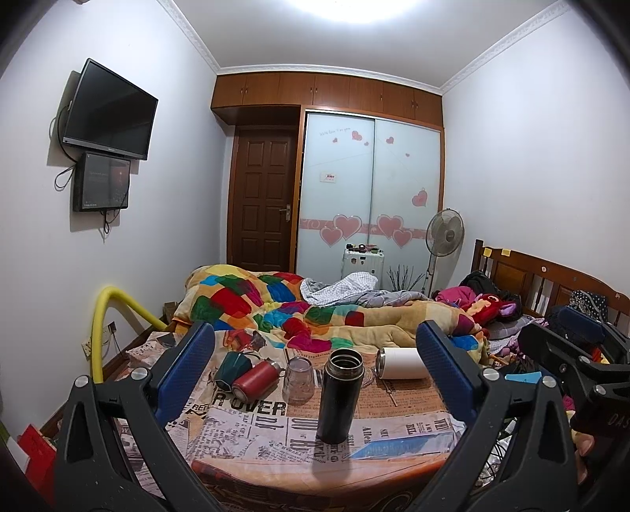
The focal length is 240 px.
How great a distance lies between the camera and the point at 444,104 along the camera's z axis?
6.876 ft

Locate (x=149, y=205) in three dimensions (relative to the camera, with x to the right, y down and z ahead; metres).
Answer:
(-1.210, -0.351, 1.440)

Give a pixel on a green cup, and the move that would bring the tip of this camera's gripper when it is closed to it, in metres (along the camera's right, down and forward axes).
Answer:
(232, 364), offset (-0.191, 0.223, 0.368)

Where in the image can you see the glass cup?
[299, 380]

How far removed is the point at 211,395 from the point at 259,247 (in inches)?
106.53

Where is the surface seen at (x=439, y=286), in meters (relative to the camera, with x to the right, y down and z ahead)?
(1.334, 0.351, 2.356)

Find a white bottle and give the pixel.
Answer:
(400, 363)

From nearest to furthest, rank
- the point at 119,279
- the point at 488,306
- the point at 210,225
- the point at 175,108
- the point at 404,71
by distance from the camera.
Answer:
1. the point at 488,306
2. the point at 119,279
3. the point at 175,108
4. the point at 404,71
5. the point at 210,225

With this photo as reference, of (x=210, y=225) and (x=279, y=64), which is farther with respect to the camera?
(x=210, y=225)

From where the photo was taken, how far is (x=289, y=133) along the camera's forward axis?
9.272 ft

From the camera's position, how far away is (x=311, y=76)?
2.096 m

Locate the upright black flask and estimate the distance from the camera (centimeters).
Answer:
[338,394], 32.7 centimeters

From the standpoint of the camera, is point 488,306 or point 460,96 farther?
point 460,96

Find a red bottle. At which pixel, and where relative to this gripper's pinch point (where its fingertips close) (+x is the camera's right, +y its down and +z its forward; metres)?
[254,380], offset (-0.134, 0.244, 0.340)

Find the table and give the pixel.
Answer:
(394,465)

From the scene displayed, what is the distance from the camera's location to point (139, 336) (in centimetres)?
133.5

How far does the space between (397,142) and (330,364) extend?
8.176 feet

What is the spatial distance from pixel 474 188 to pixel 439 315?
150.2cm

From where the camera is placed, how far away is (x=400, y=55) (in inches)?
63.60

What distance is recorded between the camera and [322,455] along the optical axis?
0.331 metres

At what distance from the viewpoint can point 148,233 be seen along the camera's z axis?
1470mm

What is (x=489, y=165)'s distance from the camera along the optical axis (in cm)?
150.0

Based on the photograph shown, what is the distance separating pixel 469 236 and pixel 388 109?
1546 millimetres
